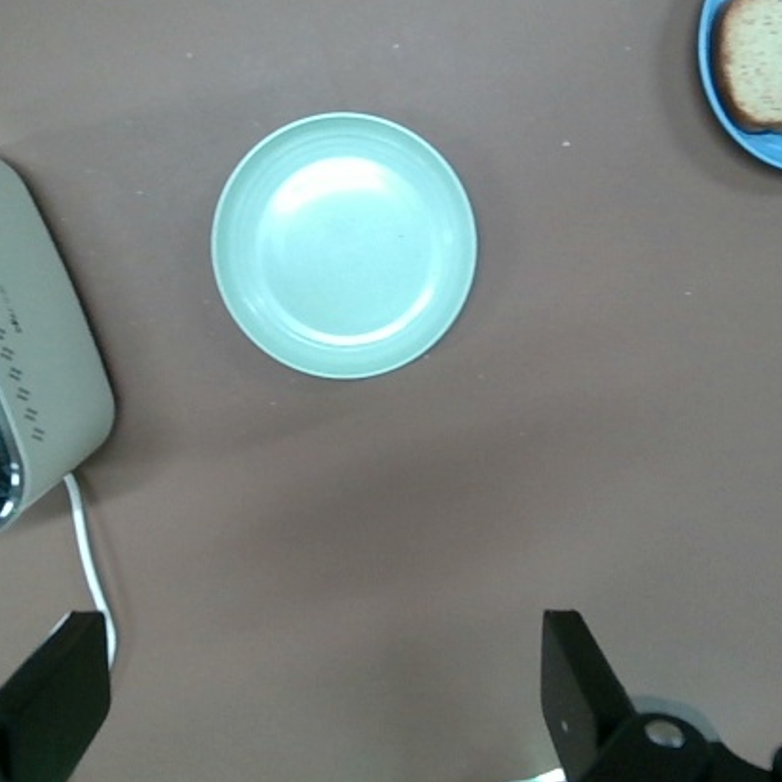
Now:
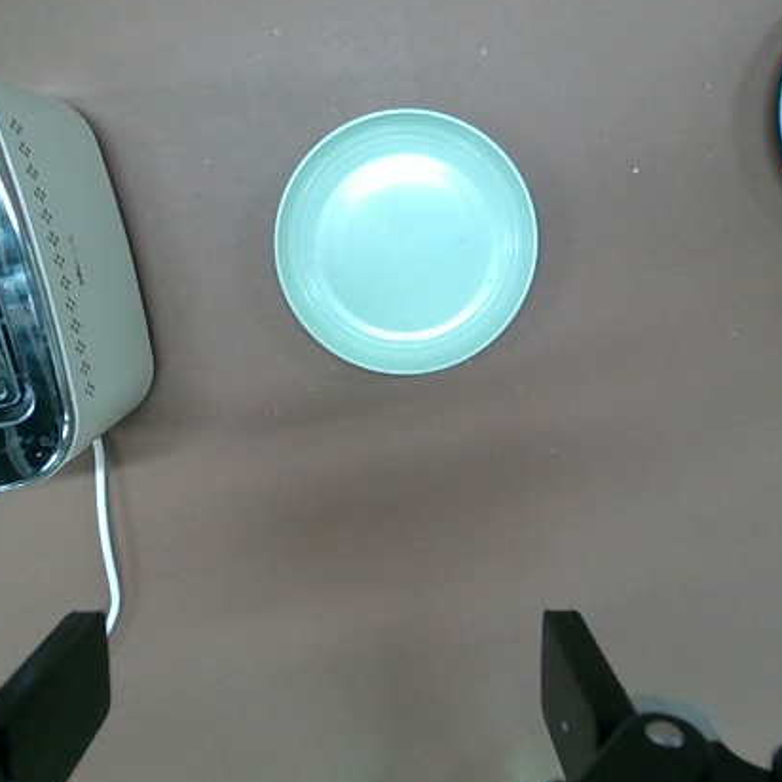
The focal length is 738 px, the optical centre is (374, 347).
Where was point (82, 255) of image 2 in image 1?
[17, 303]
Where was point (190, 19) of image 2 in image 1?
[102, 54]
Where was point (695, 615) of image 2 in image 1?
[690, 580]
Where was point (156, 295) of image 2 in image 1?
[108, 330]
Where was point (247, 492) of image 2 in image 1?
[225, 513]
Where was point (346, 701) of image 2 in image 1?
[353, 707]
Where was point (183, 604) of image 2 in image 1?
[178, 631]
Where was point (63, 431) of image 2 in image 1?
[13, 480]
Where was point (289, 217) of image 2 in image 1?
[225, 236]
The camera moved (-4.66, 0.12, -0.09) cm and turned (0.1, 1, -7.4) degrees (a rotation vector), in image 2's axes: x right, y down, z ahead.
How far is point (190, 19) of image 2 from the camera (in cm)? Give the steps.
Match in image 1: (102, 54)
Lens distortion: small
Corrected for the turn = (102, 54) rotated by (-0.1, -1, 7.4) degrees = (128, 20)
Shift in x = 128 − 190 = -62 px
Pixels from centre = 128 − 374 = -246 px
Depth = (focal length × move right − pixels from centre × move ahead) / shift = (738 × (-4.66) − (-246) × (-0.09)) / (-62) = (-3439.08 − 22.14) / (-62) = -3461.22 / (-62) = 55.8 cm
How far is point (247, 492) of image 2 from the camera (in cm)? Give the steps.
Match in image 1: (225, 513)
Lens distortion: small
Corrected for the turn = (225, 513) rotated by (-0.1, -1, 7.4) degrees = (191, 494)
Shift in x = 191 − 247 = -56 px
Pixels from centre = 191 − 374 = -183 px
Depth = (focal length × move right − pixels from centre × move ahead) / shift = (738 × (-4.66) − (-183) × (-0.09)) / (-56) = (-3439.08 − 16.47) / (-56) = -3455.55 / (-56) = 61.7 cm
